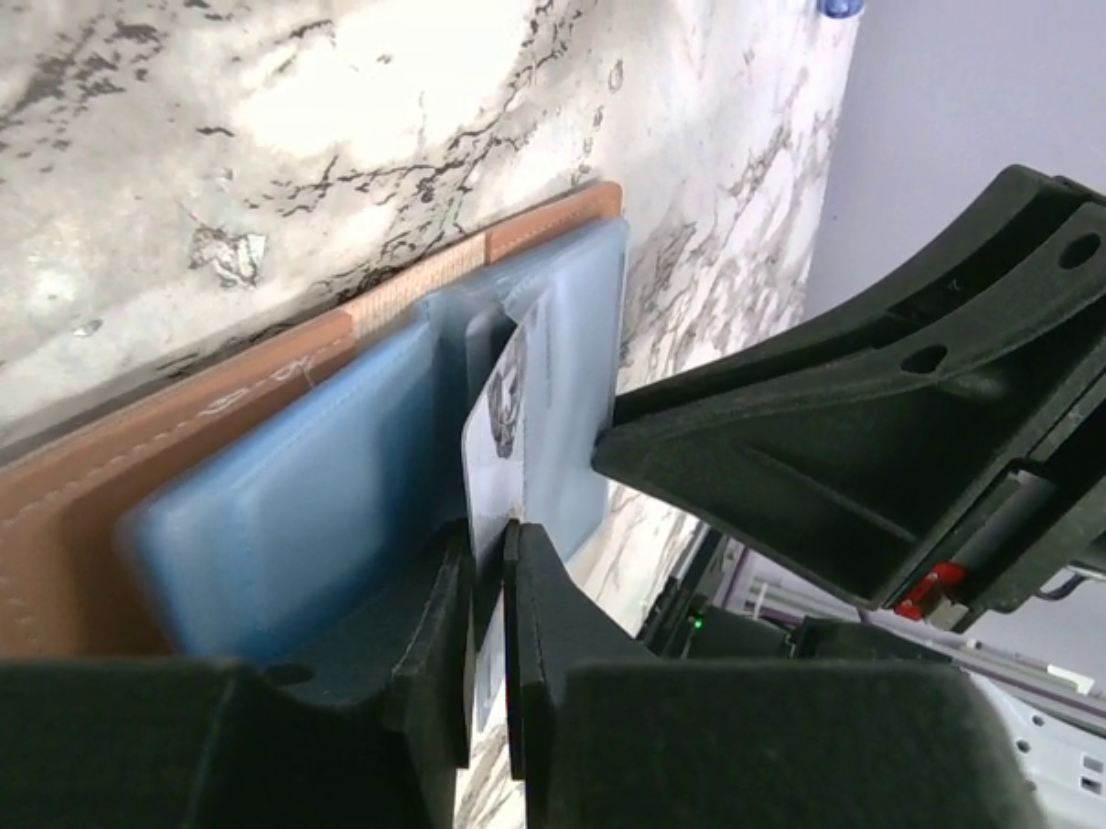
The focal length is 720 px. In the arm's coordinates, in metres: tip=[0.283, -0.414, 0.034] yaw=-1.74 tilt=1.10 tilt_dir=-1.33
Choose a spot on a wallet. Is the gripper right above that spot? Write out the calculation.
Wallet: pixel (37, 575)
Spot straight below the gripper: (426, 516)
Gap right in the picture ≈ -0.075 m
Gap up in the picture ≈ 0.040 m (as if seen from straight overhead; perspective puts the point's pixel below the landing spot)
Picture right, in the arm's axes = (cos(yaw), sin(yaw)) = (cos(-1.74), sin(-1.74)) = (-0.168, -0.986)
Picture up, in the arm's axes = (-sin(yaw), cos(yaw)) = (0.986, -0.168)
Move = gap right × picture right + gap up × picture up = -0.075 × (-0.168, -0.986) + 0.040 × (0.986, -0.168) = (0.052, 0.067) m
New position = tip + move = (0.283, -0.414) + (0.052, 0.067) = (0.335, -0.347) m
Length of the move = √(0.052² + 0.067²) = 0.085 m
Lined up (within 0.02 m)? 0.085 ≥ 0.02, so no
